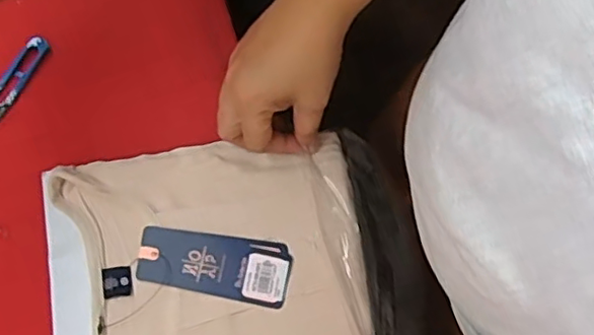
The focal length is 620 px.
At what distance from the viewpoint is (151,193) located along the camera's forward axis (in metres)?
0.519

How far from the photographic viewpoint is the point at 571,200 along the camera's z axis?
257 millimetres

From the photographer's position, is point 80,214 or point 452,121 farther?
point 80,214

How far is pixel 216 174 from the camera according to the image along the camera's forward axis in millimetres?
526

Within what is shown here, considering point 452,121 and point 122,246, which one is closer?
point 452,121

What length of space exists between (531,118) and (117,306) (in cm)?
35.5

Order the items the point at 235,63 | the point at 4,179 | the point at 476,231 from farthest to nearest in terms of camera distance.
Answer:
1. the point at 4,179
2. the point at 235,63
3. the point at 476,231

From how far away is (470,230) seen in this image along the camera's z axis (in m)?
0.345

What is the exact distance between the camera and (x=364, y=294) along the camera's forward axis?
19.67 inches

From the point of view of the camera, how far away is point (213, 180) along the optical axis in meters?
0.524

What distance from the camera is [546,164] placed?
0.893 ft

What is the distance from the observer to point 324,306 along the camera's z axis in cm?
49.1

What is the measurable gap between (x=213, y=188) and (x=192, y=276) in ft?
0.251

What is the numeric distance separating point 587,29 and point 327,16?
249 millimetres

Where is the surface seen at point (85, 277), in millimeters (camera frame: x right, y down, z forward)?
(-174, 91, 501)

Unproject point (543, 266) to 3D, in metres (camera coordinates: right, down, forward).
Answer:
(0.113, 0.046, 0.285)

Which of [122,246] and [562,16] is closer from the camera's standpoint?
[562,16]

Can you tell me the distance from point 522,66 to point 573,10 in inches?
1.43

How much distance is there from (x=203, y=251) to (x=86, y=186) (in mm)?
116

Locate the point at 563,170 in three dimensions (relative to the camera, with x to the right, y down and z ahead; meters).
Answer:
(0.109, 0.001, 0.259)

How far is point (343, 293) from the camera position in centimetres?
49.5

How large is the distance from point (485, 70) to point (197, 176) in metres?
0.289

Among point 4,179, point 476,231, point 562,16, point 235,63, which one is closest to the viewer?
point 562,16
